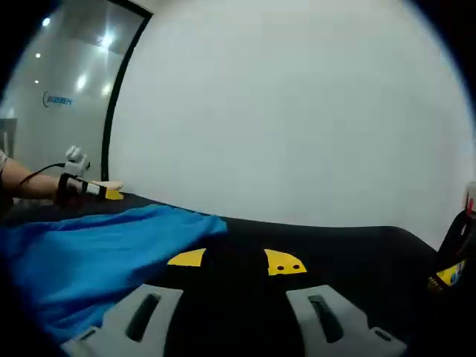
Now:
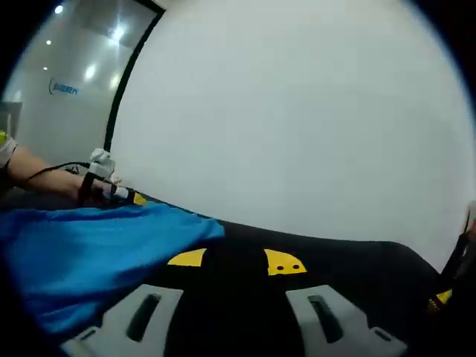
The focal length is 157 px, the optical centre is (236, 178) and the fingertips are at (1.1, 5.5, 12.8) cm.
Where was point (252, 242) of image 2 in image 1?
[253, 237]
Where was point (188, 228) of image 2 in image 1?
[190, 226]
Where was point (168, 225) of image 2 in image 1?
[171, 226]
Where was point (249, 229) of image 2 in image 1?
[250, 223]
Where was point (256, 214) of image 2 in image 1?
[256, 208]
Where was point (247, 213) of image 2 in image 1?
[247, 207]
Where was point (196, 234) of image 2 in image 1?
[198, 232]
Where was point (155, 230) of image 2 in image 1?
[157, 231]
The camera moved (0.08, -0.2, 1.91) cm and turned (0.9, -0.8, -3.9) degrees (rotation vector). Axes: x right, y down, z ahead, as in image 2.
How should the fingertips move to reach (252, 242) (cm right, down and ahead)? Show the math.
Same point in image 1: (253, 237)
Lens distortion: small
With the camera's turn undone = (253, 237) rotated by (-0.9, 0.8, 3.9) degrees = (251, 241)
Parallax in x = 251 - 252 = -1 px, too small to triangulate
Depth by eye ≈ 28.4 cm
Right of the camera ≈ 3.0 cm
Down from the camera ≈ 12.5 cm
Offset = (right, down, depth) - fingertips = (3.0, 12.5, 28.4) - (1.1, 5.5, 12.8) = (1.9, 7.0, 15.6) cm
Between the fingers? no
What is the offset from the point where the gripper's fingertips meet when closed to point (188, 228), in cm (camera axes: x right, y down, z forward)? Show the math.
Same point in image 1: (190, 226)
Lens distortion: small
With the camera's turn undone = (190, 226) rotated by (-0.9, 0.8, 3.9) degrees = (189, 225)
Parallax in y = 225 - 228 = -3 px, too small to triangulate
Depth by eye ≈ 25.8 cm
Right of the camera ≈ -8.5 cm
Down from the camera ≈ 8.9 cm
Offset = (right, down, depth) - fingertips = (-8.5, 8.9, 25.8) - (1.1, 5.5, 12.8) = (-9.6, 3.4, 13.0) cm
Between the fingers? no
